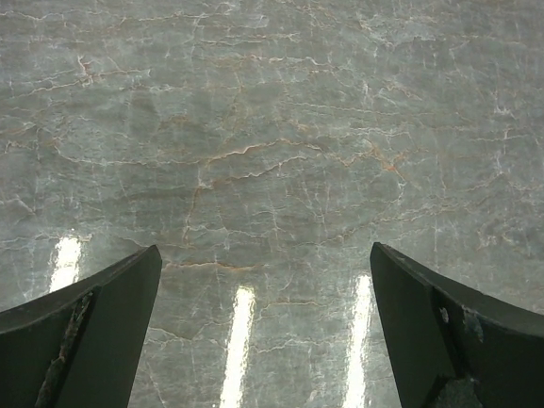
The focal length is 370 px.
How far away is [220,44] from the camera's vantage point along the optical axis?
31.2 centimetres

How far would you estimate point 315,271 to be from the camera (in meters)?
0.319

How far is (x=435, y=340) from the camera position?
0.303 ft

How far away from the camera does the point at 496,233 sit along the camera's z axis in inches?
15.91

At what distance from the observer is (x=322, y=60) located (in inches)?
13.68

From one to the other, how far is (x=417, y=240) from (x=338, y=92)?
16.2cm

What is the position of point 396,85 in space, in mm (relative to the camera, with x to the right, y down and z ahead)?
(126, -121, 377)

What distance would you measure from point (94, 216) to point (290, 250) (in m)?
0.154

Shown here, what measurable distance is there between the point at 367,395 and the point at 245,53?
31.8 cm

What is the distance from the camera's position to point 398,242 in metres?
0.355

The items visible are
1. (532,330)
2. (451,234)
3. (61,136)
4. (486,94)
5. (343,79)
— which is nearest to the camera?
(532,330)

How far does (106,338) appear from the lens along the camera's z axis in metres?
0.099

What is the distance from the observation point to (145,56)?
28.8cm

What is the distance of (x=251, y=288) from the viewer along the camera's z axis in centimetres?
29.6

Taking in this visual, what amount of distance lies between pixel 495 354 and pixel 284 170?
260 millimetres

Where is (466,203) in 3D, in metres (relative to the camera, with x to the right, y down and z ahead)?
(0.206, -0.001, 0.393)

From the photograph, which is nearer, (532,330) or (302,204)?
(532,330)

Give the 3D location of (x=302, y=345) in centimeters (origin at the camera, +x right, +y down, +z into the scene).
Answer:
(2.5, 11.8, 30.6)

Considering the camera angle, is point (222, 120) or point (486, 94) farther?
point (486, 94)

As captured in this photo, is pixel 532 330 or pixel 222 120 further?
pixel 222 120

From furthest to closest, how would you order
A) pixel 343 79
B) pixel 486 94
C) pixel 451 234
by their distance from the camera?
pixel 486 94 > pixel 451 234 > pixel 343 79

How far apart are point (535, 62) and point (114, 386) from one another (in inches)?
22.39

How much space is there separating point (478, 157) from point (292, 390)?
313 mm
